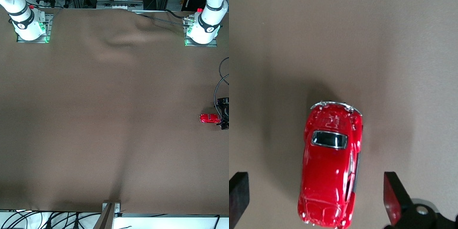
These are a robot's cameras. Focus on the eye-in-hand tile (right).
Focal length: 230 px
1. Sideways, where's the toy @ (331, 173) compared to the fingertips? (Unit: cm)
right 1.1
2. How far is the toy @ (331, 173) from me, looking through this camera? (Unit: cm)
15.3
